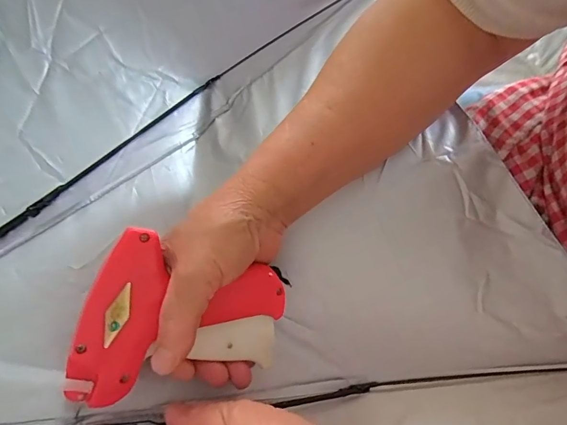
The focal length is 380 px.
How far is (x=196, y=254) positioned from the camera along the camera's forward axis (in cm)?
21.9

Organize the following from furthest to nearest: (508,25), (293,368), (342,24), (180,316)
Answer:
1. (342,24)
2. (293,368)
3. (508,25)
4. (180,316)

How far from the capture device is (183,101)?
0.325 metres

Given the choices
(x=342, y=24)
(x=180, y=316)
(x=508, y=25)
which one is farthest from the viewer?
(x=342, y=24)

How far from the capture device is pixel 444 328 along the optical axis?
0.294 metres

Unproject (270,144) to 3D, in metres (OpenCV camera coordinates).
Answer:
(-0.008, -0.044, 0.250)

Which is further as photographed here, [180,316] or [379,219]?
[379,219]

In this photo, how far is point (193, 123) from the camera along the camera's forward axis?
329 mm

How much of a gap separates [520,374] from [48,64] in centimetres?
40.8

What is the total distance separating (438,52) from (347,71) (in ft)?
0.211

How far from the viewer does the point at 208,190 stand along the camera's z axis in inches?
12.24

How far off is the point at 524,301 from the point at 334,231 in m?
0.147

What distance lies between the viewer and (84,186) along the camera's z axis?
270 mm

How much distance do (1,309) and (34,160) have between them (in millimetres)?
99

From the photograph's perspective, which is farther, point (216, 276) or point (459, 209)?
point (459, 209)

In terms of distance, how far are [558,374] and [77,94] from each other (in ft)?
1.309

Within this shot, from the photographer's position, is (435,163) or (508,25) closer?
(508,25)

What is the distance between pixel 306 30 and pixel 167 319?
276 mm

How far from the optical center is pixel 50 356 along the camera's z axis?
22.7 centimetres

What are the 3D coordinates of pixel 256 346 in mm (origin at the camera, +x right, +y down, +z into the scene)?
(-18, 91, 259)

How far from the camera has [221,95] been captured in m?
0.339

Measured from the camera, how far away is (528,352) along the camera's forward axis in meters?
0.275

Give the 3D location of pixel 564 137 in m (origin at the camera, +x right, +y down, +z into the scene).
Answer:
(0.198, -0.053, 0.271)
